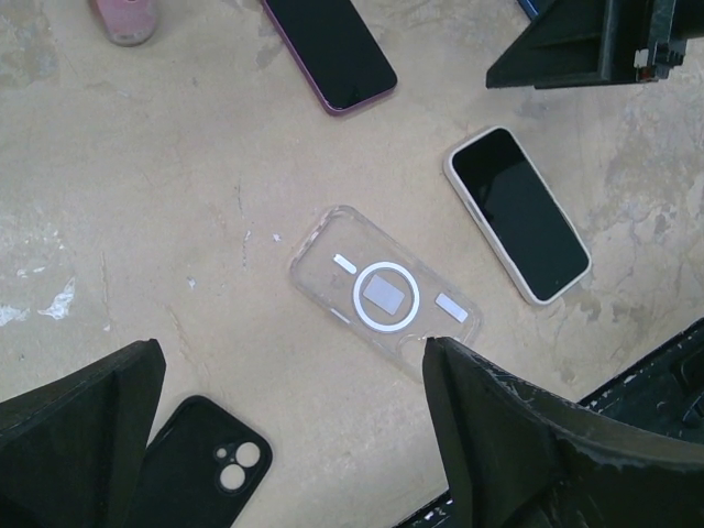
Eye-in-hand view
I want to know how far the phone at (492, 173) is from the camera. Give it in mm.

around 398 mm

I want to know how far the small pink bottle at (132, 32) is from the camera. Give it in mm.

around 339 mm

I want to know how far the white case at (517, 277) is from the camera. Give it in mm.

around 392 mm

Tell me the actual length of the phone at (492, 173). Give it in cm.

around 15.2 cm

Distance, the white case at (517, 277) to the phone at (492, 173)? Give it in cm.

around 9.0 cm

